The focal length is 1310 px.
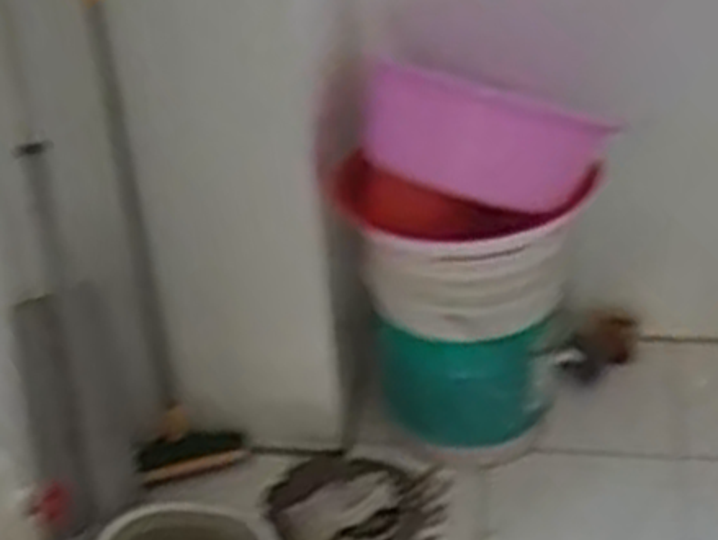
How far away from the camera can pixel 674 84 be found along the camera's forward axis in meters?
2.116

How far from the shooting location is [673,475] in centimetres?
205.1

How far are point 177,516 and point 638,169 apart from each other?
950 millimetres

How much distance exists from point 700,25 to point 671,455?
0.688m

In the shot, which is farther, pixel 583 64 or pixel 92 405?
pixel 583 64

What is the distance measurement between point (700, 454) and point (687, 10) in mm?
709

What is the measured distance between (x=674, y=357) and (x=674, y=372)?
0.026m

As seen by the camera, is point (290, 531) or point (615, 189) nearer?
point (290, 531)

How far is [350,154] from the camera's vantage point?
74.62 inches

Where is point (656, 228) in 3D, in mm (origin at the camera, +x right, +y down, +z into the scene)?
(506, -71, 2221)

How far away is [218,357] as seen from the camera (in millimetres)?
1997

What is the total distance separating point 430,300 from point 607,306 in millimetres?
512

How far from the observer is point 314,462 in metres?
2.079

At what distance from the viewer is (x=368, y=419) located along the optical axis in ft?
6.852

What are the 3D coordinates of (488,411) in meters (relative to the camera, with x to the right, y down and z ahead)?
(0.204, 0.222, 2.086)

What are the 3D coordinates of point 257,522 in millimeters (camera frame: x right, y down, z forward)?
(-146, 362, 1920)

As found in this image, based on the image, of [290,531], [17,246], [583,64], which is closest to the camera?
[17,246]

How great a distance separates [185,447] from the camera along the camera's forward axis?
2031 mm

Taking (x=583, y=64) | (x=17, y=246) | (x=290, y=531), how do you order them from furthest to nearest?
(x=583, y=64)
(x=290, y=531)
(x=17, y=246)

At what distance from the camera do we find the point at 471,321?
73.73 inches

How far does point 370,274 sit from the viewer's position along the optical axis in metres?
1.918

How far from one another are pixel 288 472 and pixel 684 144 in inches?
33.05

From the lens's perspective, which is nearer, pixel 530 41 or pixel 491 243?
pixel 491 243
